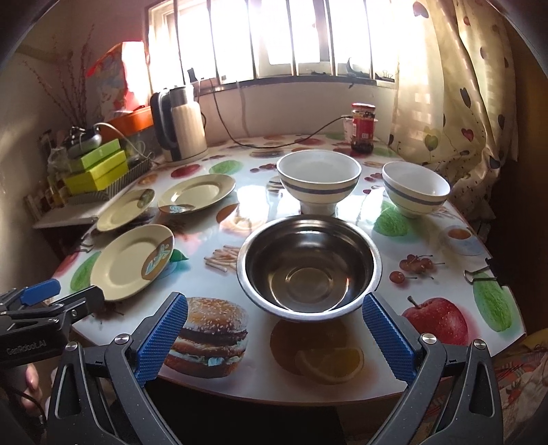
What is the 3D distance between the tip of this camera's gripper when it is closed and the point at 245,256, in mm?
69

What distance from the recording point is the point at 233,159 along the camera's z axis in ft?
1.740

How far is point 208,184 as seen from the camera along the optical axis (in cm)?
39.5

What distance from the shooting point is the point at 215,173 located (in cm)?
46.5

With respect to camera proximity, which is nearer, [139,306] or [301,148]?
[139,306]

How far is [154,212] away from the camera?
35.6cm

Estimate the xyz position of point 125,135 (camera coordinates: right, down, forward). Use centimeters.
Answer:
(-51.5, -33.8, 54.0)

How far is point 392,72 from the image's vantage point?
1.732ft

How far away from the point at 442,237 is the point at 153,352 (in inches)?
13.29

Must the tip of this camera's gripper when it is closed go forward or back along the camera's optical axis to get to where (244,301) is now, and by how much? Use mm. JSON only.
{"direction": "forward", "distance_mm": 67}

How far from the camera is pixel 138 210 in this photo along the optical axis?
1.167 ft

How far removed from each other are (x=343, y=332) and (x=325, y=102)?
28.62 inches

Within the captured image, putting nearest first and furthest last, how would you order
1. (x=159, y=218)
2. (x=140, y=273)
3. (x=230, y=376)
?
(x=230, y=376), (x=140, y=273), (x=159, y=218)

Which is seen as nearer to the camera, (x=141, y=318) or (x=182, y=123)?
(x=141, y=318)

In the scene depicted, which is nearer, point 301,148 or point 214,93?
point 301,148

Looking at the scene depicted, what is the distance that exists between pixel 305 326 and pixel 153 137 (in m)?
0.848

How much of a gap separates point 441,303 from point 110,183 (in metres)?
0.782

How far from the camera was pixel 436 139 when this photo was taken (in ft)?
1.403

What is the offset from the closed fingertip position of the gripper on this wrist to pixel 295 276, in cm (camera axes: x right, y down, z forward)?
(2.1, 0.8, 8.2)

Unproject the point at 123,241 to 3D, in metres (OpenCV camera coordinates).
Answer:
(-0.245, 0.014, 0.279)

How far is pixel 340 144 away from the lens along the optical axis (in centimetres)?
57.6

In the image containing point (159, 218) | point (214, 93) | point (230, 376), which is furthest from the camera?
point (214, 93)

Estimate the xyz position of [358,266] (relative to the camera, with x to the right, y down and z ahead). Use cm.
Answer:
(8.3, 3.3, 19.2)

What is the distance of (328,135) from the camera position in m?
0.677

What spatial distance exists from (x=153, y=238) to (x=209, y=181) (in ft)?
0.562

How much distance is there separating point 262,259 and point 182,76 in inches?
32.46

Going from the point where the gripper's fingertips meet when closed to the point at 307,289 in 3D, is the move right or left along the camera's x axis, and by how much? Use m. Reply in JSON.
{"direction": "right", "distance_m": 0.032}
